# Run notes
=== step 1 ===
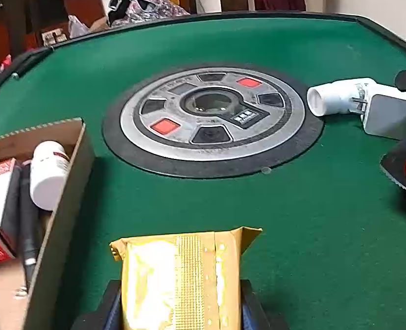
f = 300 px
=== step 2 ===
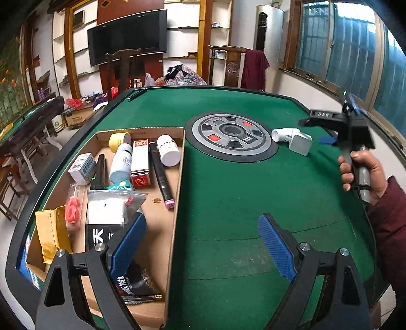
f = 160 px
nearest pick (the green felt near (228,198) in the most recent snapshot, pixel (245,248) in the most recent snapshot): pixel (245,248) in the most recent snapshot
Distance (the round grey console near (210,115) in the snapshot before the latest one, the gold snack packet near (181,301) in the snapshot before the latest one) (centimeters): 22.1
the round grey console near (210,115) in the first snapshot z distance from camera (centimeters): 29.1
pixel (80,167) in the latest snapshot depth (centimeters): 19.5
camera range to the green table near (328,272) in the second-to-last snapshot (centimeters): 15.8
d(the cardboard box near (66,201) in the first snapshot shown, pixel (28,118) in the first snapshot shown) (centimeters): 23.6
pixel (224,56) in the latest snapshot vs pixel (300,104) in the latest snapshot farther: pixel (224,56) in the latest snapshot
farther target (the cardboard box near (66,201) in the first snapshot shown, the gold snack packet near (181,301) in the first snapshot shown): cardboard box
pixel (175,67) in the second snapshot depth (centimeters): 160.1
